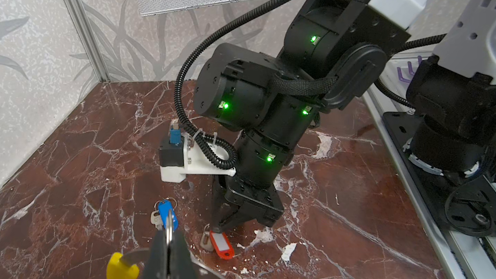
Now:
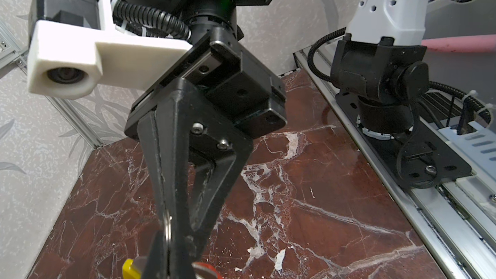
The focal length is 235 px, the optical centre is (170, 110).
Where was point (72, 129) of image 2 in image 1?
[84, 53]
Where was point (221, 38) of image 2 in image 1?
moved
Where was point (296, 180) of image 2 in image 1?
[321, 181]
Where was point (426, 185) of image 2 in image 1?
[471, 233]
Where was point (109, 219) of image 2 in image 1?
[107, 154]
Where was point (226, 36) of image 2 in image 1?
moved
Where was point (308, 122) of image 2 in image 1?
[345, 130]
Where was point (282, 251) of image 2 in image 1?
[292, 244]
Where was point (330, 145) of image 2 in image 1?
[366, 160]
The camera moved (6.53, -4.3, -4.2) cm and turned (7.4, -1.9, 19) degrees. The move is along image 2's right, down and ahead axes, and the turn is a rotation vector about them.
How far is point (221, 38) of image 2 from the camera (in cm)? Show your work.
In image 1: it moved, so can't triangulate
Depth by eye ≈ 12.5 cm
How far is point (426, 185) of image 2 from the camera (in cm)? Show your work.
In image 1: (471, 233)
Lens distortion: small, but non-square pixels can throw off triangulation
Depth by eye ≈ 27.7 cm
